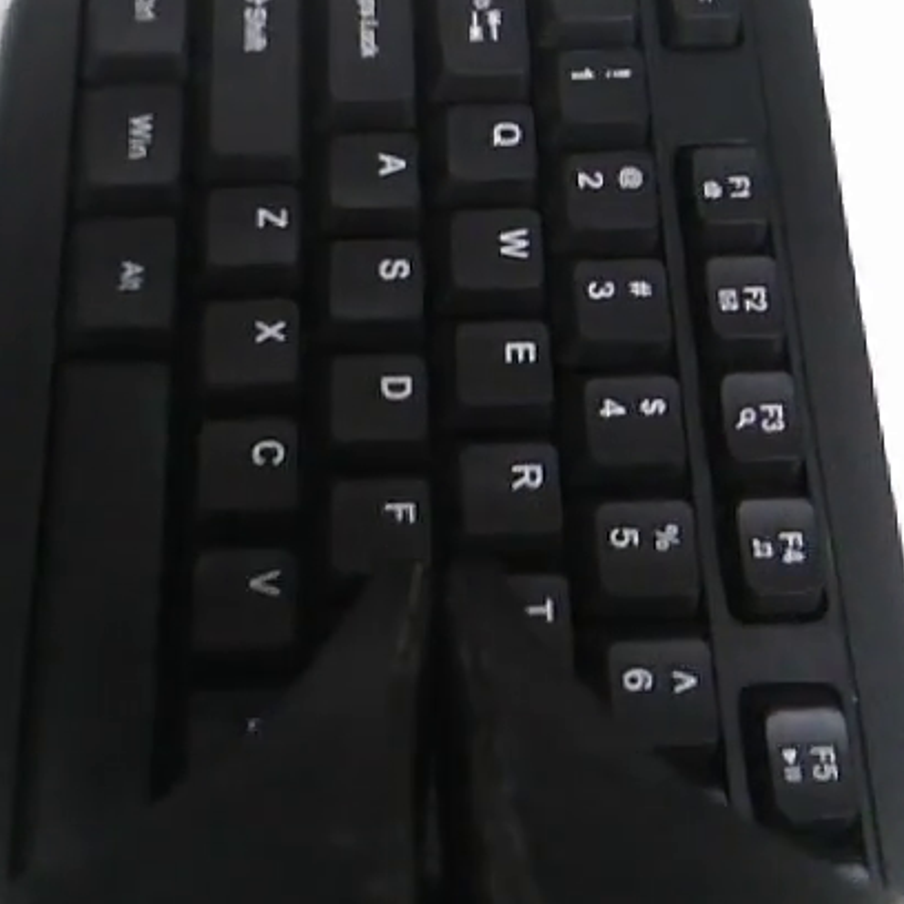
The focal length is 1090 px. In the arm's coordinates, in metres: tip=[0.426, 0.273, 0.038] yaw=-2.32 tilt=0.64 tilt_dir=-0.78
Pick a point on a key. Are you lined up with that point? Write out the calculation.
Key: pixel (253, 69)
Where the gripper would land, going straight down: (421, 696)
Gap right in the picture ≈ -0.029 m
Gap up in the picture ≈ 0.099 m
Picture right, in the arm's axes = (cos(yaw), sin(yaw)) = (cos(-2.32), sin(-2.32)) = (-0.681, -0.732)
Picture up, in the arm's axes = (-sin(yaw), cos(yaw)) = (0.732, -0.681)
Move = gap right · picture right + gap up · picture up = -0.029 · (-0.681, -0.732) + 0.099 · (0.732, -0.681) = (0.092, -0.046) m
Goal = tip + move = (0.426, 0.273) + (0.092, -0.046) = (0.518, 0.227) m
Length of the move = √(0.092² + (-0.046)²) = 0.103 m
Lined up (within 0.02 m)? 0.103 ≥ 0.02, so no
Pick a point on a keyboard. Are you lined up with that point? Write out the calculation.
Keyboard: pixel (435, 251)
Where the gripper would land, going straight down: (421, 696)
Gap right in the picture ≈ 0.001 m
Gap up in the picture ≈ 0.068 m
Picture right, in the arm's axes = (cos(yaw), sin(yaw)) = (cos(-2.32), sin(-2.32)) = (-0.681, -0.732)
Picture up, in the arm's axes = (-sin(yaw), cos(yaw)) = (0.732, -0.681)
Move = gap right · picture right + gap up · picture up = 0.001 · (-0.681, -0.732) + 0.068 · (0.732, -0.681) = (0.049, -0.047) m
Goal = tip + move = (0.426, 0.273) + (0.049, -0.047) = (0.475, 0.226) m
Length of the move = √(0.049² + (-0.047)²) = 0.068 m
Lined up (within 0.02 m)? 0.068 ≥ 0.02, so no
